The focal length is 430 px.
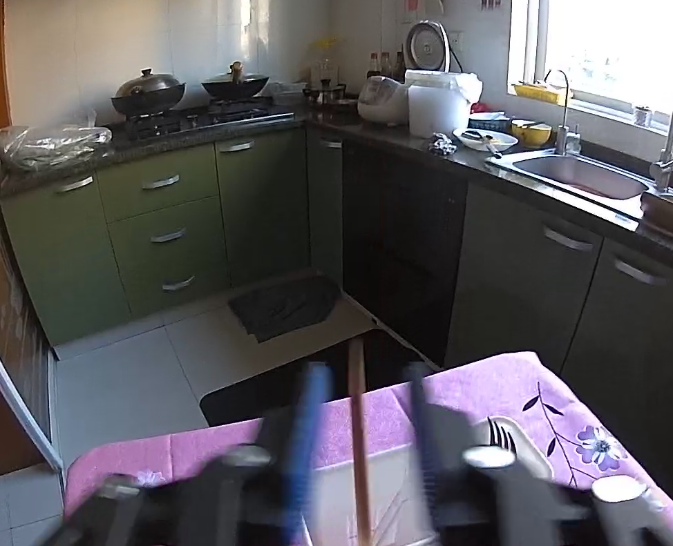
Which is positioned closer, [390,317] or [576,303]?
[576,303]

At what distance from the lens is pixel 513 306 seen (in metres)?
1.048

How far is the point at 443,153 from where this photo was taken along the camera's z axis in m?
1.121

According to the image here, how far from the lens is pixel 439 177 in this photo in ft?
3.779

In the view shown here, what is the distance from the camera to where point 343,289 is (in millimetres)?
1873

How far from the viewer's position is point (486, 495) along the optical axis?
0.067 metres

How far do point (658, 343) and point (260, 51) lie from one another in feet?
7.001

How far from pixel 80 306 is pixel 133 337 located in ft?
0.940

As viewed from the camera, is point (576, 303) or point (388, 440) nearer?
point (388, 440)

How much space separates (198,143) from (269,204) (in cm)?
42.3

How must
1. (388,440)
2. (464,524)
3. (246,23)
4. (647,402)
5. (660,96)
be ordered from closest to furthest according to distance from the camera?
(464,524)
(388,440)
(647,402)
(660,96)
(246,23)

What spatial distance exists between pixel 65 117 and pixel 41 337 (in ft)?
3.219

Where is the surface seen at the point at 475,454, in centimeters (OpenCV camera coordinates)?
(2.7, 3.6, 7.5)

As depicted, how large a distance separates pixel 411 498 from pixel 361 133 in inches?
52.99

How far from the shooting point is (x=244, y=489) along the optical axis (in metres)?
0.074

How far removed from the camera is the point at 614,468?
1.150ft

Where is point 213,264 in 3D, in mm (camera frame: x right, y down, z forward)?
(-531, -36, 1789)

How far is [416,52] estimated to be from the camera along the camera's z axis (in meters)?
1.546

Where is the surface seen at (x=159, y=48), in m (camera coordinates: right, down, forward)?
(-0.855, -1.060, 1.695)

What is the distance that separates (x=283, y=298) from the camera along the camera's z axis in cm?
193.4

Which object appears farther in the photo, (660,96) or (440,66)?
(440,66)

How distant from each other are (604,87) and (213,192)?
156.0cm

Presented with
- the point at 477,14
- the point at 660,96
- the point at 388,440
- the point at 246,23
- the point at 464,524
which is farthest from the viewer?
the point at 246,23
